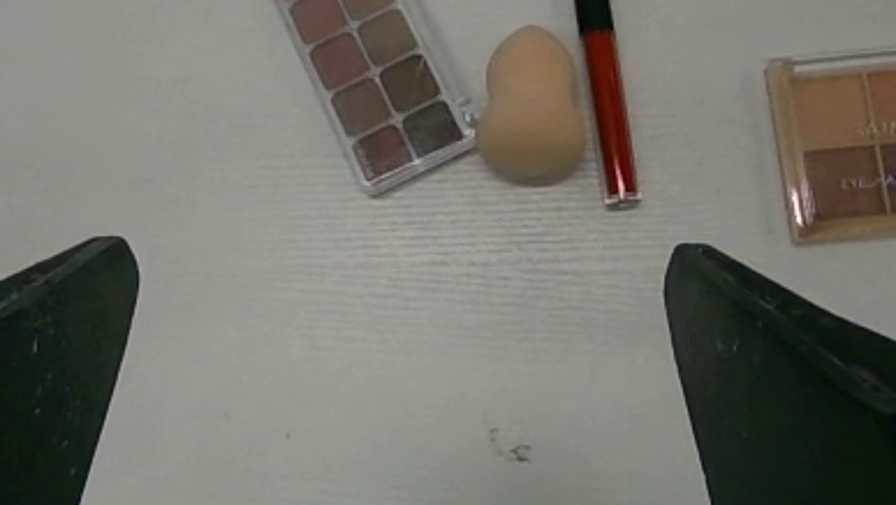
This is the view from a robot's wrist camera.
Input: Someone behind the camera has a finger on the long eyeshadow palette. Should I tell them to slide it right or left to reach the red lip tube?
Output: Right
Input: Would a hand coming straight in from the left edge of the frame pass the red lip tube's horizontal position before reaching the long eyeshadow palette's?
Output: No
